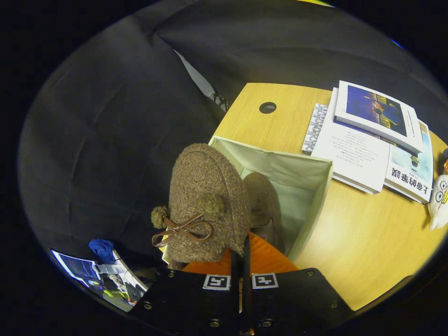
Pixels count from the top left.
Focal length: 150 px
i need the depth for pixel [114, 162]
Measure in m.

0.561 m

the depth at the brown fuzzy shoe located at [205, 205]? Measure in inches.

4.2 in

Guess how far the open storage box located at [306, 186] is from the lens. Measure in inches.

10.8 in

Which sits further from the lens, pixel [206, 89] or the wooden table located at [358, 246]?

pixel [206, 89]

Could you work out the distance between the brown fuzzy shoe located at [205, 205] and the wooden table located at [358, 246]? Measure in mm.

347 mm

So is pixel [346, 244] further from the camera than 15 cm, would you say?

yes

